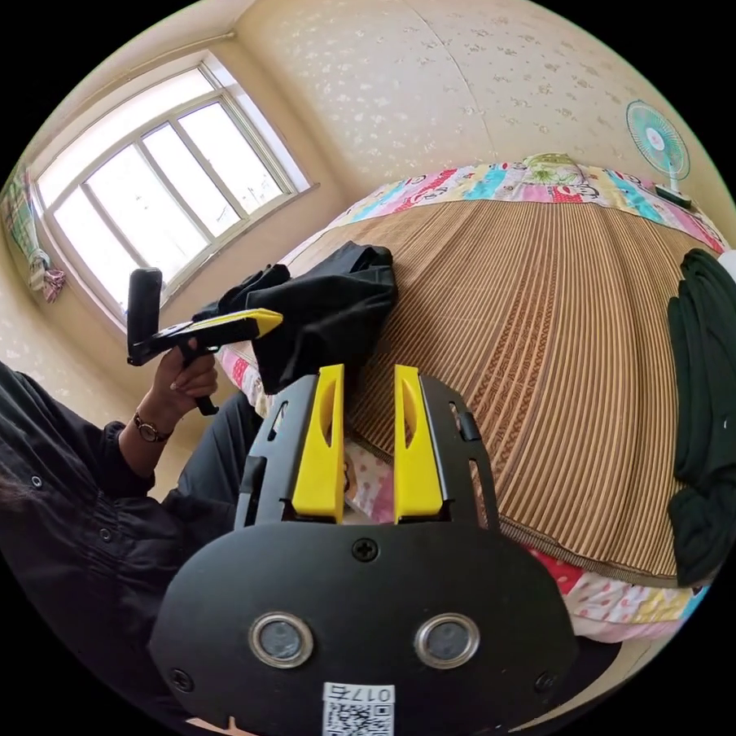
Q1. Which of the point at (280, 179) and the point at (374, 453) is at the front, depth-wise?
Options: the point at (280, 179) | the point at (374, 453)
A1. the point at (374, 453)

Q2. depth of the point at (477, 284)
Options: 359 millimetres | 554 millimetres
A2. 359 millimetres

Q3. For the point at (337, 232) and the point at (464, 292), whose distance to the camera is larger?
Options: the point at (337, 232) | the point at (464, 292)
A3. the point at (337, 232)

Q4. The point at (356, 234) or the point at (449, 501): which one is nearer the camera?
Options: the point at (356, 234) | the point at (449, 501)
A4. the point at (449, 501)

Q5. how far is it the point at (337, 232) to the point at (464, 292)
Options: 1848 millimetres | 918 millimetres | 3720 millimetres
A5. 918 millimetres

